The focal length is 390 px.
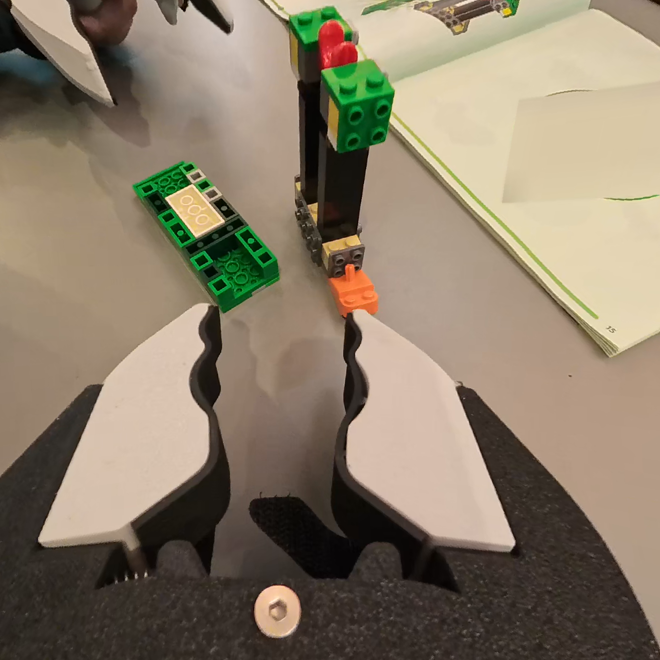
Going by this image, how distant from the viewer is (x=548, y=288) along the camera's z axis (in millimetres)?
188

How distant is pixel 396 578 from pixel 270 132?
0.241m

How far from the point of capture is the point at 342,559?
5.28 inches

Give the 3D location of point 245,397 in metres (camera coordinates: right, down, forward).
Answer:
(-0.036, 0.028, 0.159)

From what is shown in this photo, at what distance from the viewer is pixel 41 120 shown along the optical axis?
238mm

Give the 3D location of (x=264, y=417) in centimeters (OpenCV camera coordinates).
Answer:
(-2.7, 3.5, 15.6)

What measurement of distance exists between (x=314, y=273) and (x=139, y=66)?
21.8 cm

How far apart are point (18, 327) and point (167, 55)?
0.728 feet

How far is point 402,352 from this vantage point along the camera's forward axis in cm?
10.6

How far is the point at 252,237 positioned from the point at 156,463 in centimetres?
13.0

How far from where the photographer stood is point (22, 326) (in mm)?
170

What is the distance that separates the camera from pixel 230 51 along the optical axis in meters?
0.275

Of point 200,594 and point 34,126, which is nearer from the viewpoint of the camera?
point 200,594

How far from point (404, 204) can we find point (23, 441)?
0.681 feet

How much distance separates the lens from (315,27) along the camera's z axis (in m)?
0.130

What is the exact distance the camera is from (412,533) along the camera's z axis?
0.064 metres

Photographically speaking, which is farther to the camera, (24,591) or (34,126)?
(34,126)

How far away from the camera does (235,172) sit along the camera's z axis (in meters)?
0.220

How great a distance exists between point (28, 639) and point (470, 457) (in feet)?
0.240

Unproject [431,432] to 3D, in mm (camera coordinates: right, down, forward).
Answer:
(20, 21, 83)
